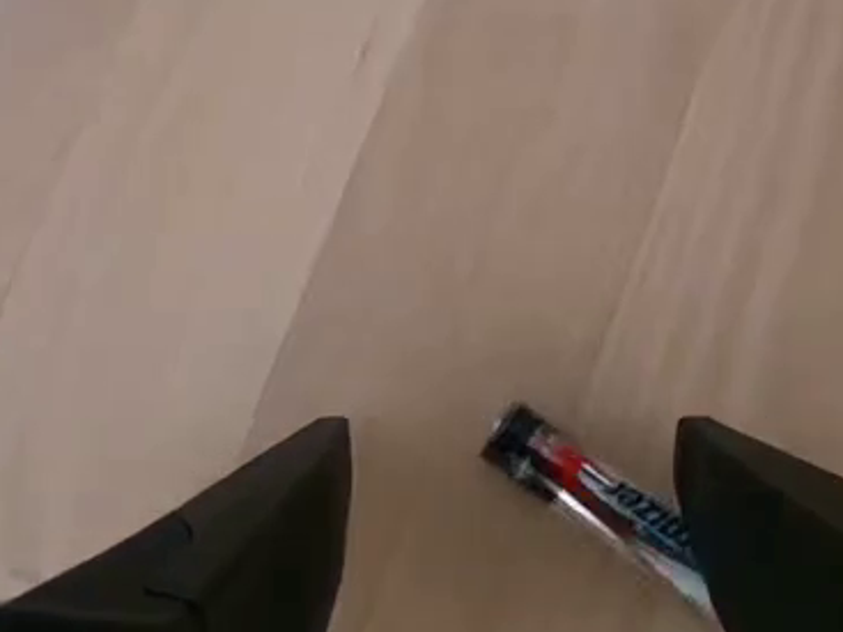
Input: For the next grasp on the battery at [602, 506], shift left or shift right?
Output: right
